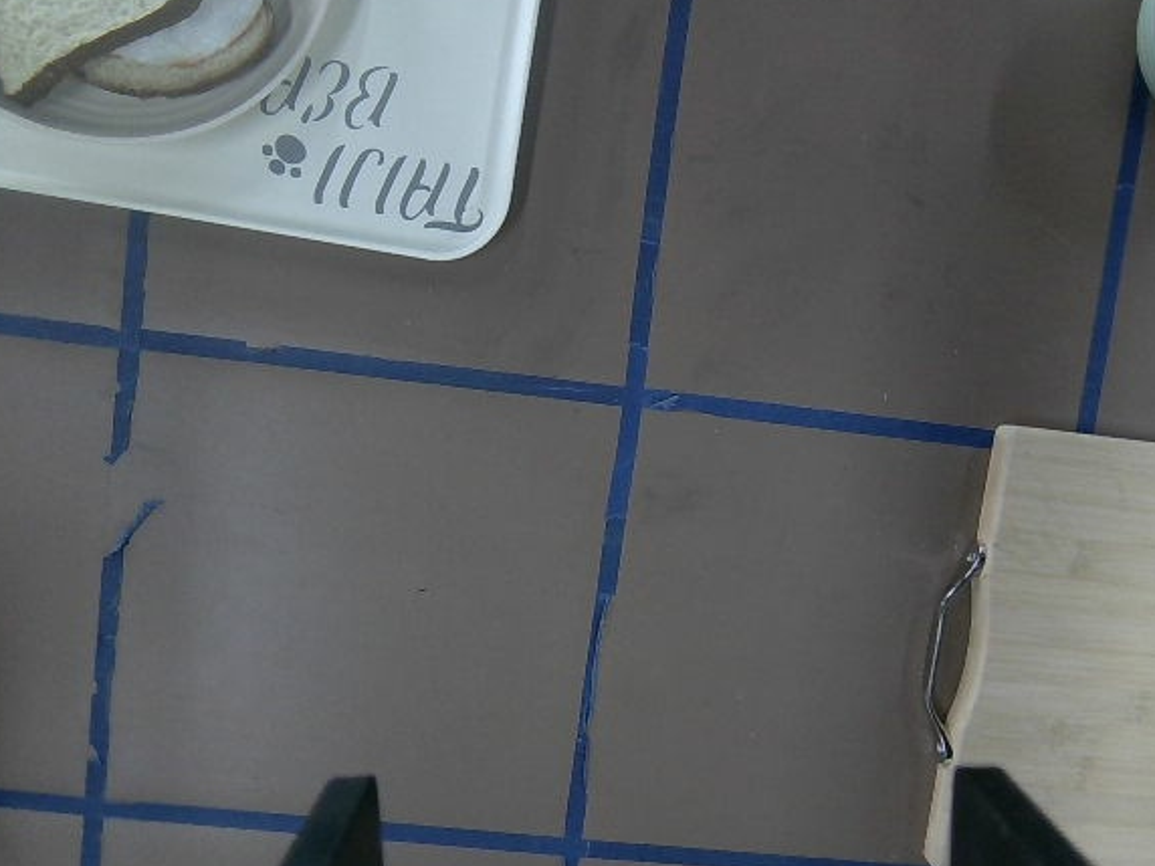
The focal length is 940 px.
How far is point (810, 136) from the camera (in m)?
0.463
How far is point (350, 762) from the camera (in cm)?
47.9
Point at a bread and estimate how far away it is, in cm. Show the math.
Pixel: (192, 55)
Edge pixels: (119, 92), (265, 5)
Span in pixels = √((265 − 119)² + (92 − 5)²) = 170 px
True span ≈ 7.9 cm
Distance from the camera = focal length × true span / span in pixels = 940 × 7.9 / 170 = 43.7 cm
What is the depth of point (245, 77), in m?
0.437
